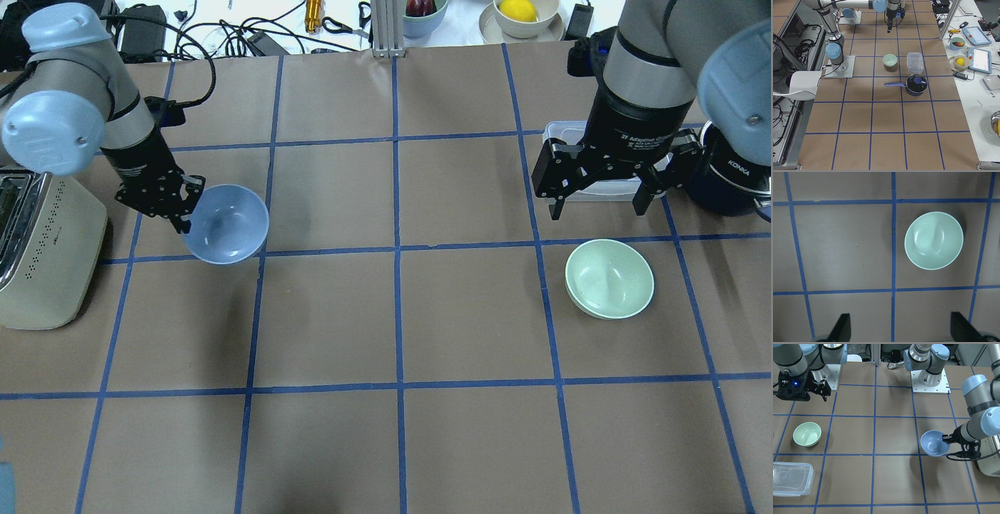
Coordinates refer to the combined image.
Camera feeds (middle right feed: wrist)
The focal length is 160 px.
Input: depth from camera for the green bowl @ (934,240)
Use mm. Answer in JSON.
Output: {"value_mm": 426}
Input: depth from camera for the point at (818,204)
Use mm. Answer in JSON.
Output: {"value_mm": 393}
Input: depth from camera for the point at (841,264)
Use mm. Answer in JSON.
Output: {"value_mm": 441}
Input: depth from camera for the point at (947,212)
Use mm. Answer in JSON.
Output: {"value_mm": 413}
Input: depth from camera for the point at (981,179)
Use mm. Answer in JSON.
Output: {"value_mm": 391}
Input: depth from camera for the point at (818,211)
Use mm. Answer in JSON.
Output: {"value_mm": 398}
